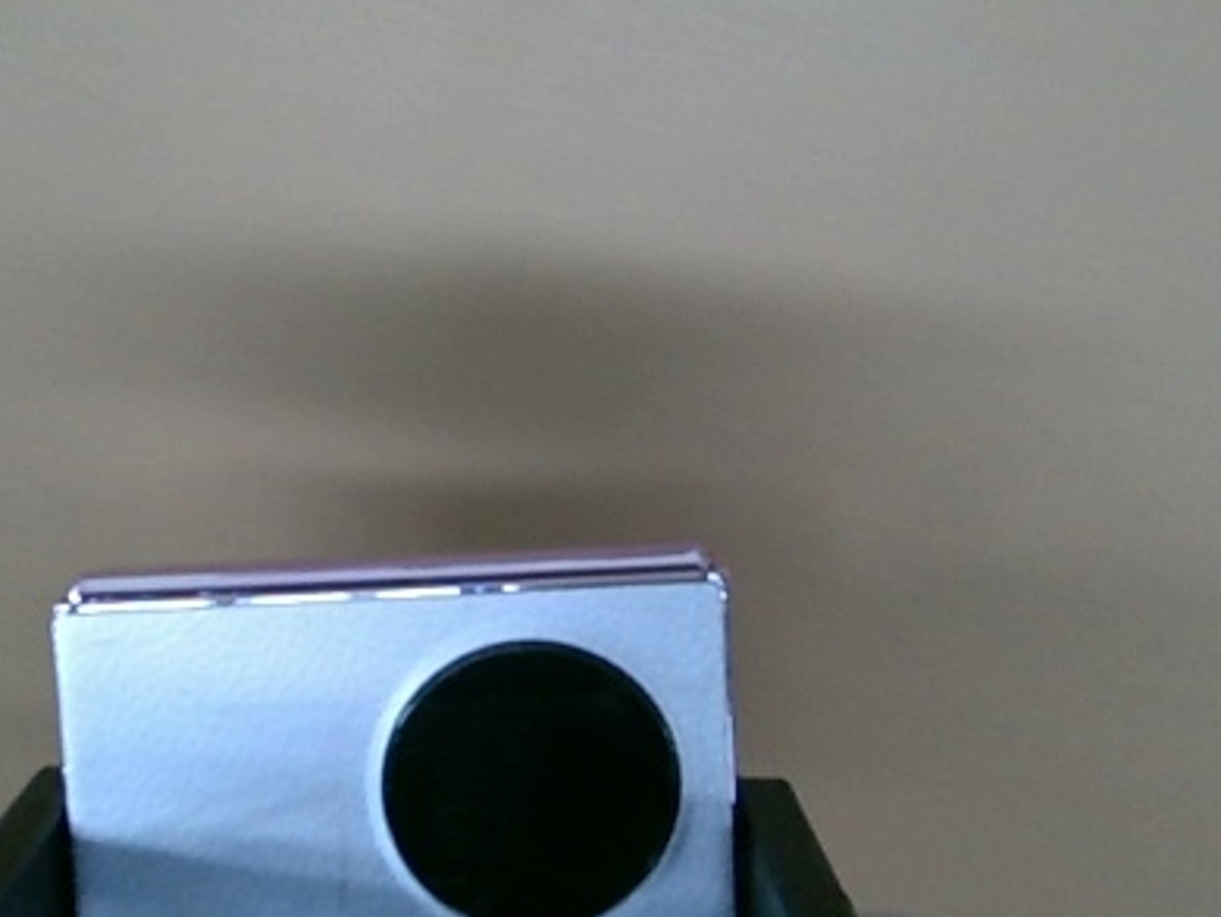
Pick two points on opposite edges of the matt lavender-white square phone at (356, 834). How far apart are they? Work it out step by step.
Physical size: about 7.0 cm
Edge pixels: (76, 848), (733, 817)
Apparent size = sqrt((733 - 76)^2 + (848 - 817)^2) = 658 px
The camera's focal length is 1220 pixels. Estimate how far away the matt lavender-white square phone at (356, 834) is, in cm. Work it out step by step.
Depth = focal length * physical size / apparent size = 1220 * 7.0 / 658 = 13.0 cm
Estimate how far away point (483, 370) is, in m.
0.26
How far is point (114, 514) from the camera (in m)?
0.27
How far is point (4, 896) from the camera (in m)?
0.12
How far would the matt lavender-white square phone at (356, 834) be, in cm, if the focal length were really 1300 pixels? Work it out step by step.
Depth = focal length * physical size / apparent size = 1300 * 7.0 / 658 = 13.8 cm
